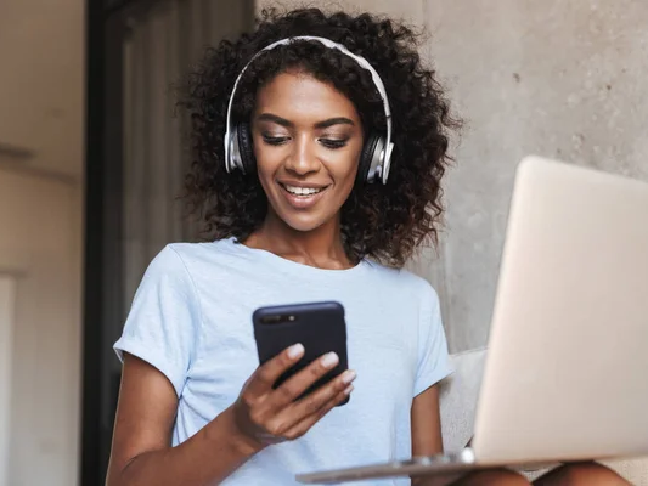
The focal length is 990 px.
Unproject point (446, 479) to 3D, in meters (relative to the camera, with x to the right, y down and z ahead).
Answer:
(0.14, 0.27, 1.14)

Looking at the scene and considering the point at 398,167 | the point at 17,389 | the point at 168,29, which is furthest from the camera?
the point at 17,389

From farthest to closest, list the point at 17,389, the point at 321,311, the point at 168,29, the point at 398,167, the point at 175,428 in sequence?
the point at 17,389, the point at 168,29, the point at 398,167, the point at 175,428, the point at 321,311

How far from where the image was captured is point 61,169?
13.5 feet

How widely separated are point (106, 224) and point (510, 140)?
1836 mm

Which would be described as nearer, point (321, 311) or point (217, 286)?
point (321, 311)

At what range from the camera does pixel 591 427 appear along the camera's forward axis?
96cm

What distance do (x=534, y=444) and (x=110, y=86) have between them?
2.76 metres

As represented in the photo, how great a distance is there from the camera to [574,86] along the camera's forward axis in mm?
1865

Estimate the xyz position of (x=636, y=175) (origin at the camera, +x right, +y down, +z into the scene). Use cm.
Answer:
(56, -12, 176)

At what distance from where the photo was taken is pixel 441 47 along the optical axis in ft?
6.85

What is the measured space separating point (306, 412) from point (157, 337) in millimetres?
339

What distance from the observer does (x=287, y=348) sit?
3.39ft

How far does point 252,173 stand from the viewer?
1.59m

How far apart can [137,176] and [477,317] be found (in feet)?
5.63

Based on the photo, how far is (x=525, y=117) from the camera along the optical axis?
6.33 feet

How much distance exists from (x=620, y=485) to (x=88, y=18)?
2.89 meters

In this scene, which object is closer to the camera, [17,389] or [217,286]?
[217,286]

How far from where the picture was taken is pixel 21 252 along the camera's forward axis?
13.3 ft

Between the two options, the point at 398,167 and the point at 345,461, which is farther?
the point at 398,167

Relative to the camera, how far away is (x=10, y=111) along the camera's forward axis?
161 inches

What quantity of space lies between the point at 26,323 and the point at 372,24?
2.86 meters

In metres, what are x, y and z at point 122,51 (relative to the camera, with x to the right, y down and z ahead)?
(-0.70, -0.66, 3.44)
